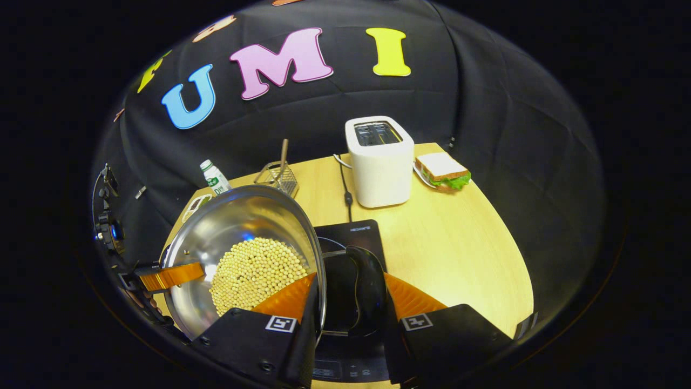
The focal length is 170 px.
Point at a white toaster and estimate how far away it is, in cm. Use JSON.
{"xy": [380, 142], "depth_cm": 31.0}
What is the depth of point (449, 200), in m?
0.366
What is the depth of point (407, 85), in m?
0.557
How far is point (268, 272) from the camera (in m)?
0.184
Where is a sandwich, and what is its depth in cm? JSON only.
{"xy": [445, 173], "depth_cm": 36.1}
